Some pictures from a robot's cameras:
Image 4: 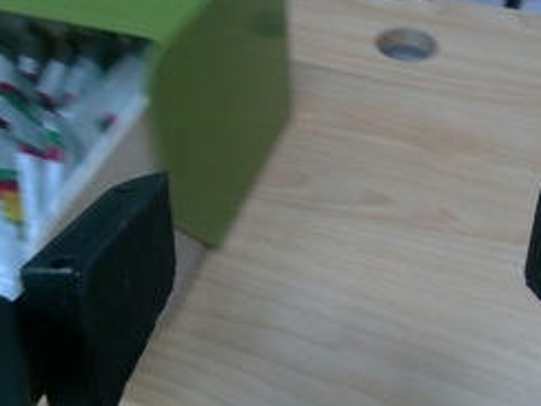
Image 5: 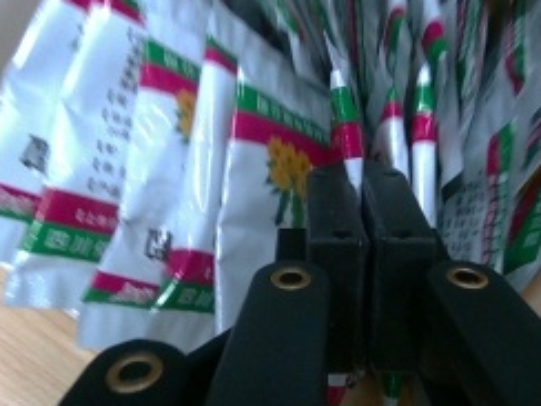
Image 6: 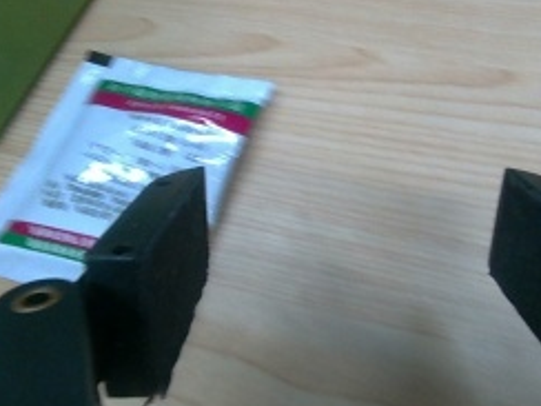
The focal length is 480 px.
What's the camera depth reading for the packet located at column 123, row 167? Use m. 0.148 m
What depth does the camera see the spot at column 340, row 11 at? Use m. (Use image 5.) 0.120 m
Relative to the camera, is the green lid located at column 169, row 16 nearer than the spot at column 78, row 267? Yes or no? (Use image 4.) No
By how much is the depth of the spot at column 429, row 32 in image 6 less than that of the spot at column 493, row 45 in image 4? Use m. 0.198 m
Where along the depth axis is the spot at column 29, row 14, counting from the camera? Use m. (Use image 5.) 0.111 m
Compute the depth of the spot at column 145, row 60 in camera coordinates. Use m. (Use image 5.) 0.116 m
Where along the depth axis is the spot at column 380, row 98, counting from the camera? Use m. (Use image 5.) 0.095 m
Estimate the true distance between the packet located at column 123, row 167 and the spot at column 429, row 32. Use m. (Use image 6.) 0.119 m
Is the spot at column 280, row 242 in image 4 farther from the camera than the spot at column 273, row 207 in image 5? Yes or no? Yes
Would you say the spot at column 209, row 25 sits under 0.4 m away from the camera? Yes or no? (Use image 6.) Yes
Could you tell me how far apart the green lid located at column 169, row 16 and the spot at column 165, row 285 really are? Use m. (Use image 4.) 0.120 m
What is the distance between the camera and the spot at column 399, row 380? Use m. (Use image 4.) 0.213 m
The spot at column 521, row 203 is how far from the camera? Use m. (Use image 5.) 0.107 m
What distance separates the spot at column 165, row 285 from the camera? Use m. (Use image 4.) 0.093 m
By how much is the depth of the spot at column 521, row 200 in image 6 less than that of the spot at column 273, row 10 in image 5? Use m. 0.033 m
